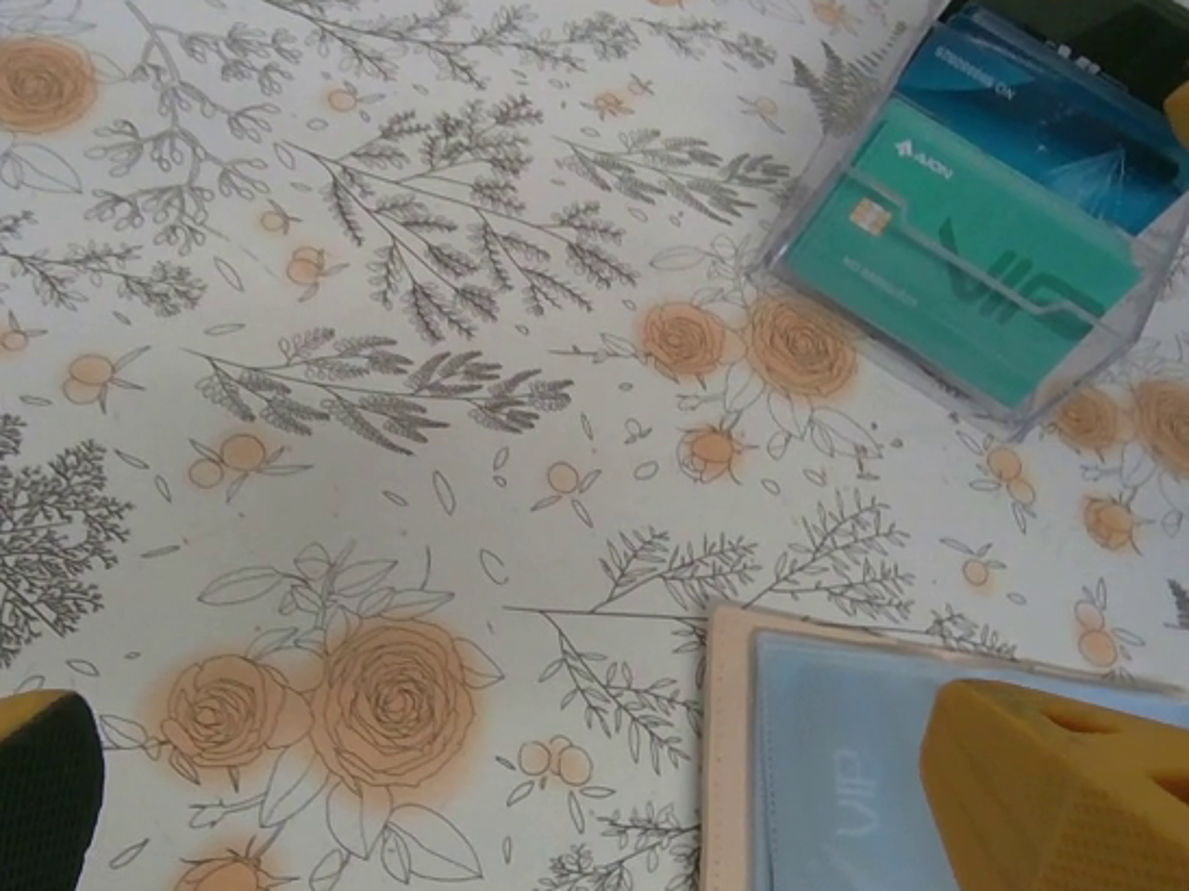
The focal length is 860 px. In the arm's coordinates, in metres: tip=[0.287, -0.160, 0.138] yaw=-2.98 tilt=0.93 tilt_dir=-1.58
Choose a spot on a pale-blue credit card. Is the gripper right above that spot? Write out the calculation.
Pale-blue credit card: pixel (844, 813)
Spot straight below the gripper: (396, 791)
Error right in the image ≈ 0.116 m
Error up in the image ≈ -0.006 m
Image right, in the arm's axes = (cos(yaw), sin(yaw)) = (cos(-2.98), sin(-2.98)) = (-0.987, -0.161)
Image up, in the arm's axes = (-sin(yaw), cos(yaw)) = (0.161, -0.987)
Move = error right × image right + error up × image up = 0.116 × (-0.987, -0.161) + (-0.006) × (0.161, -0.987) = (-0.115, -0.013) m
New position = tip + move = (0.287, -0.160) + (-0.115, -0.013) = (0.172, -0.173) m
Length of the move = √((-0.115)² + (-0.013)²) = 0.116 m
Lined up (within 0.02 m)? 0.116 ≥ 0.02, so no
